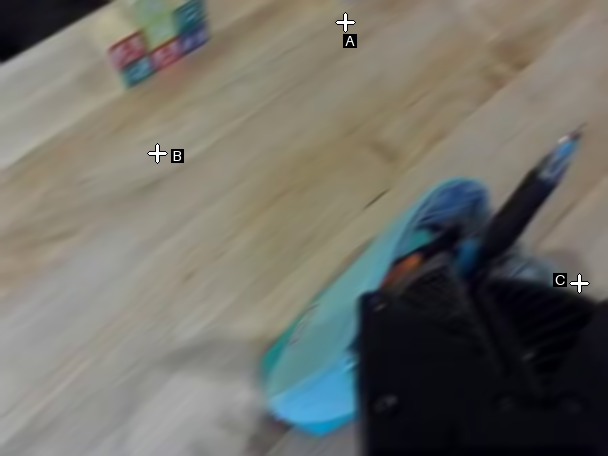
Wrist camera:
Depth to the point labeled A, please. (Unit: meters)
approximately 0.524 metres

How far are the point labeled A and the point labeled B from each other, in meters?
approximately 0.234 metres

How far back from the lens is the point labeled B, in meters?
approximately 0.467 metres

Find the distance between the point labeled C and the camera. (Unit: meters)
approximately 0.444 metres

